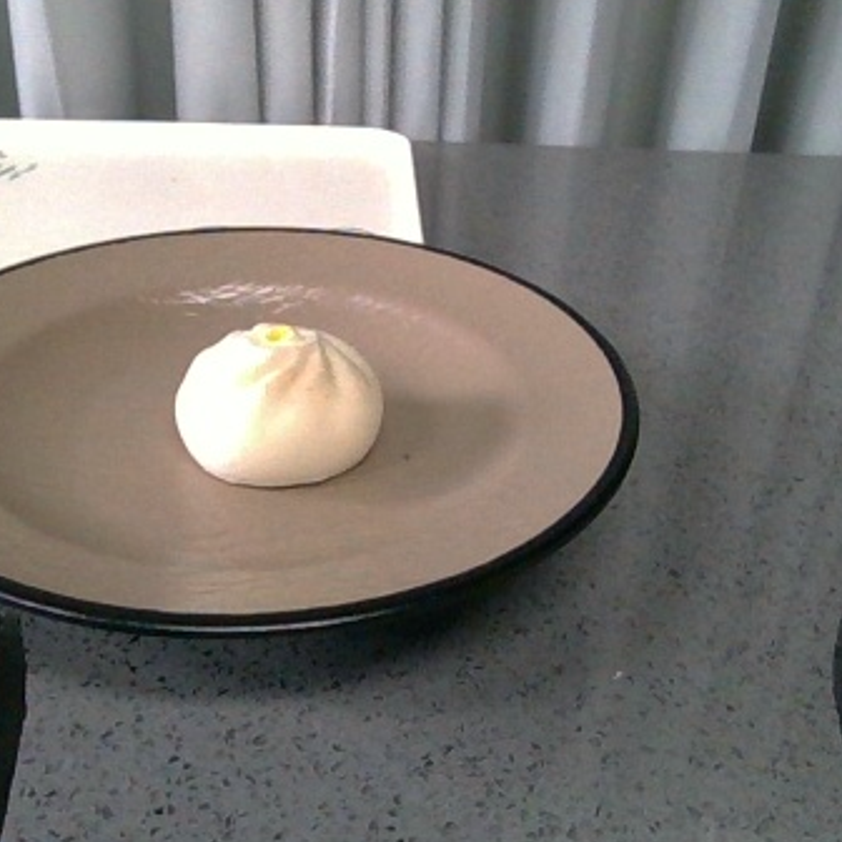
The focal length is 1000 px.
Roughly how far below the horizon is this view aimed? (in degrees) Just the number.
30

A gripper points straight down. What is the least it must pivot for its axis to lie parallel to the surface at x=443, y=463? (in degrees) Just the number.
72

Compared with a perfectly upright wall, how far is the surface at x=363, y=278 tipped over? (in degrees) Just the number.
57

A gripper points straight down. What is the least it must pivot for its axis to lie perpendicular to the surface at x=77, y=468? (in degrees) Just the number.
16

